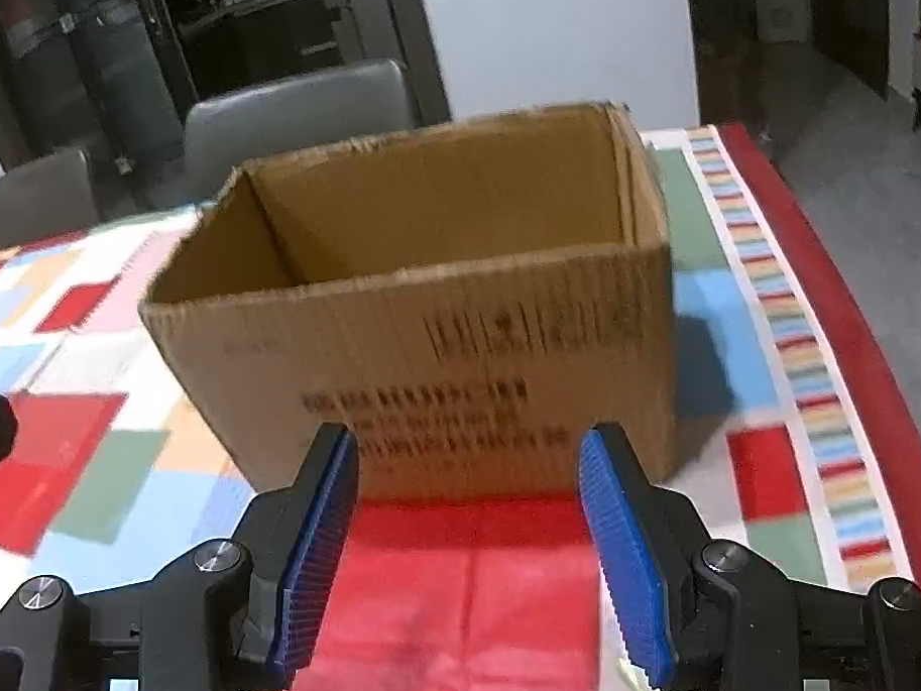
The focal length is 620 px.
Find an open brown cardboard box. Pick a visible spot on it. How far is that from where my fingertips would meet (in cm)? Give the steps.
Where the fingertips would meet: pixel (474, 441), depth ~ 12.9 cm
Open brown cardboard box: pixel (431, 323), depth ~ 23.9 cm
Forward = object depth - fingertip depth = 23.9 - 12.9 = 11.0 cm
Right of the fingertips ~ -1.6 cm
Down from the fingertips ~ -1.6 cm
Total distance = sqrt(forward**2 + right**2 + down**2) = sqrt(11.0**2 + (-1.6)**2 + (-1.6)**2) = 11.2 cm
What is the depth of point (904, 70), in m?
2.022
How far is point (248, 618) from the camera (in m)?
0.068
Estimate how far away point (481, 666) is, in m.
0.238
